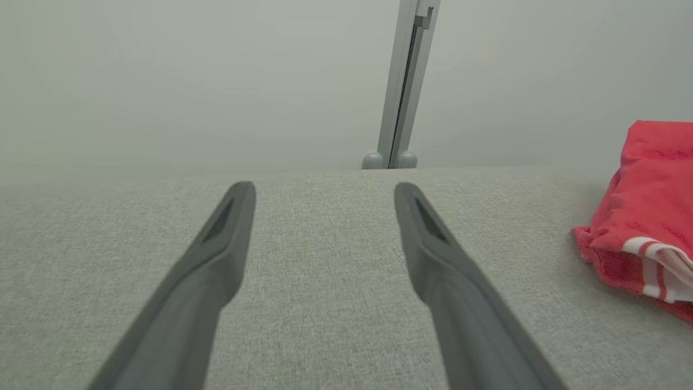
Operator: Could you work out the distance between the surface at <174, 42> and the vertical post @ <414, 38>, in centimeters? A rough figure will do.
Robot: approximately 38 cm
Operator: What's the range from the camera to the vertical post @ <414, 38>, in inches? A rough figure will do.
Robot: approximately 24 in
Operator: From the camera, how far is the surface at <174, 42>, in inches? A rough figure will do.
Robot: approximately 20 in
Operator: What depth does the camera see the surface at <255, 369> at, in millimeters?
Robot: approximately 183 mm
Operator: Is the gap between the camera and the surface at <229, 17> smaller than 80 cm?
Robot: yes
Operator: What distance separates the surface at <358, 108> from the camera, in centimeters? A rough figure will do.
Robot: approximately 63 cm
